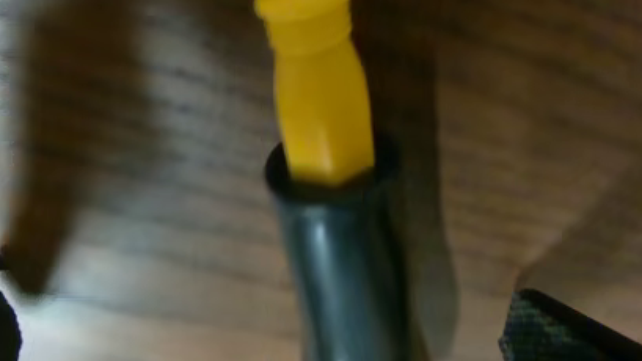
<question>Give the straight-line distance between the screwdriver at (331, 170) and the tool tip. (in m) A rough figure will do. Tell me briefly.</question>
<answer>Estimated at 0.05 m.</answer>
